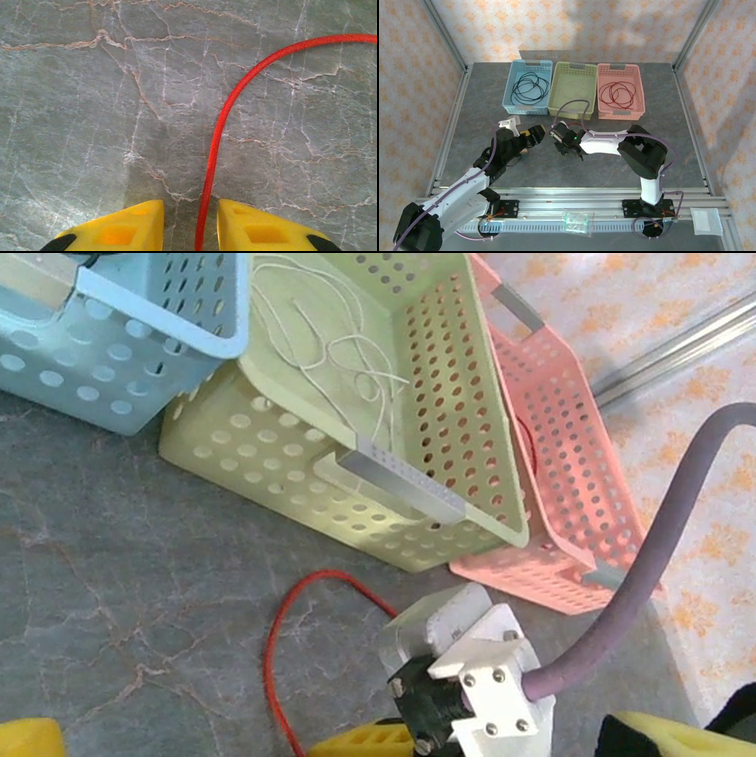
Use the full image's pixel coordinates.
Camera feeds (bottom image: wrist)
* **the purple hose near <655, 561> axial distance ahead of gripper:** 2.3 in.
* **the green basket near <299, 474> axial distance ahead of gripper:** 7.7 in.
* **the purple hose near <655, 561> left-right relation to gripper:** Right.
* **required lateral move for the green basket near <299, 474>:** Left.
